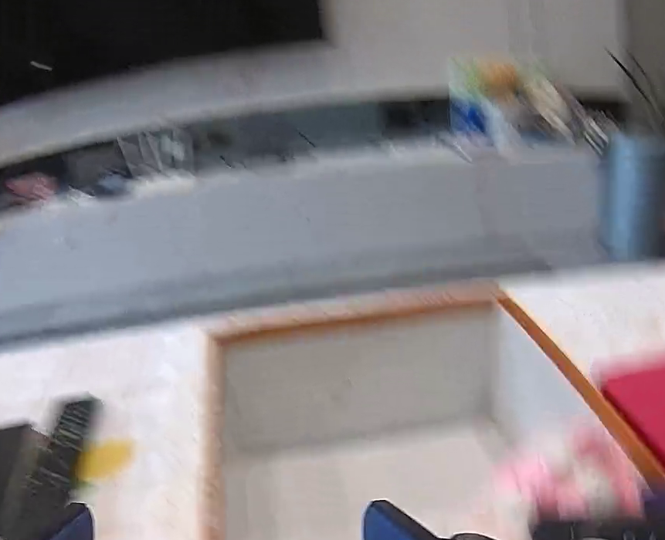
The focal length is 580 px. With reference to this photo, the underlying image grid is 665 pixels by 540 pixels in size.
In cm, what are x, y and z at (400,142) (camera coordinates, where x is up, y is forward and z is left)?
(43.8, 193.4, -23.9)

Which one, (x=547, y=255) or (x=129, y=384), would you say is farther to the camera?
(x=547, y=255)

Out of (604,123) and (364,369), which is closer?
(364,369)

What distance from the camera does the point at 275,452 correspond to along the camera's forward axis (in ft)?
1.36

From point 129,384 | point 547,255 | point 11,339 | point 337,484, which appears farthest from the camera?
point 547,255

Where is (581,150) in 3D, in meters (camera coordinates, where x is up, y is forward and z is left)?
(0.426, 1.788, -0.843)

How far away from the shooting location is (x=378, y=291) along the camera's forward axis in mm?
1575

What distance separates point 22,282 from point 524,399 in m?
1.71

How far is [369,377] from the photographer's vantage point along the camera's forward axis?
1.345 ft

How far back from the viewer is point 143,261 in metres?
1.71

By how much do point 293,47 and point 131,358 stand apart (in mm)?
1447

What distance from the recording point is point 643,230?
5.449 ft

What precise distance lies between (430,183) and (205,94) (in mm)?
756

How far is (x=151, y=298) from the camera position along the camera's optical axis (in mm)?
1663

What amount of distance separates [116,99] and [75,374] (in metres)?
1.42

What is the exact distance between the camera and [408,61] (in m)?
1.83

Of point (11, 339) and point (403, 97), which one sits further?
point (403, 97)

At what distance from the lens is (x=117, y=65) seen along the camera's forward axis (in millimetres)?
1608

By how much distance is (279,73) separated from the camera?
1792 mm

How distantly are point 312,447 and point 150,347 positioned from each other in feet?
0.84

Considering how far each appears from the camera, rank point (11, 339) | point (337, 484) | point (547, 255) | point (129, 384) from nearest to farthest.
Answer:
point (337, 484), point (129, 384), point (11, 339), point (547, 255)

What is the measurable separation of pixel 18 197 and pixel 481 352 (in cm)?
185.3

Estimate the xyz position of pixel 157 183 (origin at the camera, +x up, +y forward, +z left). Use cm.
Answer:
(27.8, 171.2, 52.5)
